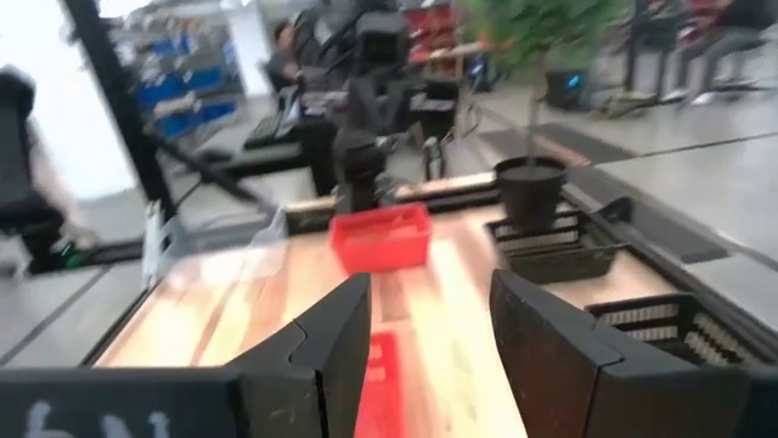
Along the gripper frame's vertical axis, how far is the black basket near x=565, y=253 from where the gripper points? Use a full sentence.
For the arm to point straight at the black basket near x=565, y=253, its up/down shift in the gripper's own frame is 15.4 cm down.
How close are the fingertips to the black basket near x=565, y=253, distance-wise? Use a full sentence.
The separation between the fingertips and the black basket near x=565, y=253 measures 43.8 cm.
